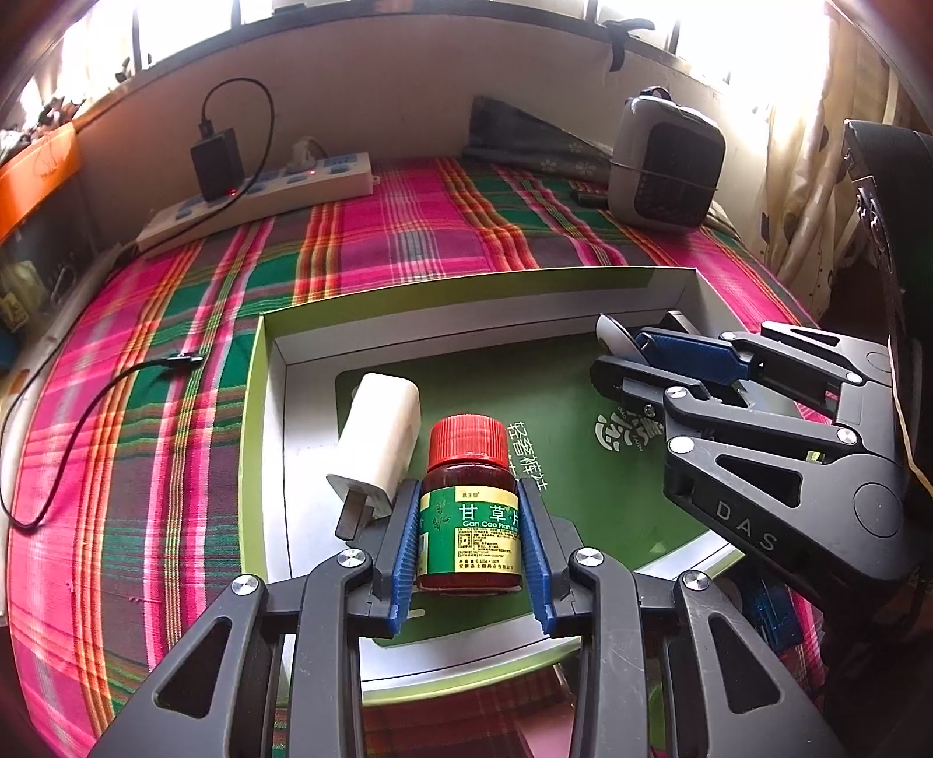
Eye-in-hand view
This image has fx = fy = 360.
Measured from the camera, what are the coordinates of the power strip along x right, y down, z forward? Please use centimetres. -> (-11.2, -19.7, 26.7)
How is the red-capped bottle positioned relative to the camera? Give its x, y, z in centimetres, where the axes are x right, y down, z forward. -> (0.1, 3.5, 9.5)
